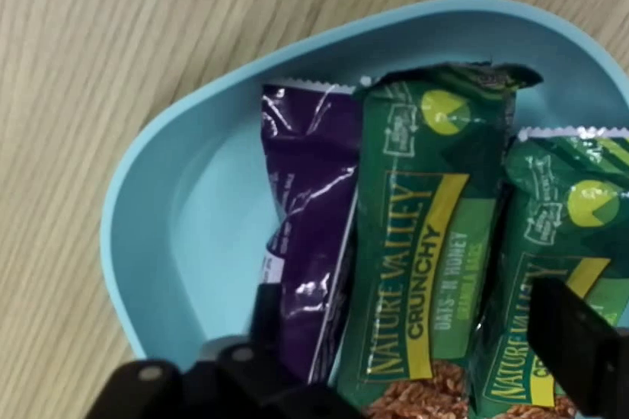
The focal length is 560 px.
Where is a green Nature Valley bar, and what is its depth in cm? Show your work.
Location: (413, 267)
Edge pixels: (423, 378), (450, 63)
Size in pixels = √((450 − 423)² + (378 − 63)²) = 316 px
Physical size ≈ 9.9 cm
Distance from the camera = focal length × physical size / size in pixels = 560 × 9.9 / 316 = 17.5 cm
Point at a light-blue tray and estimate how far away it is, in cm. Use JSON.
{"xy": [194, 207], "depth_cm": 21.4}
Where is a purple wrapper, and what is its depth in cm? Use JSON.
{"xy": [311, 207], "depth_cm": 17.5}
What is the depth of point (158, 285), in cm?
21.5
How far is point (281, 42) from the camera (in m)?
0.193
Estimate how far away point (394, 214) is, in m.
0.157
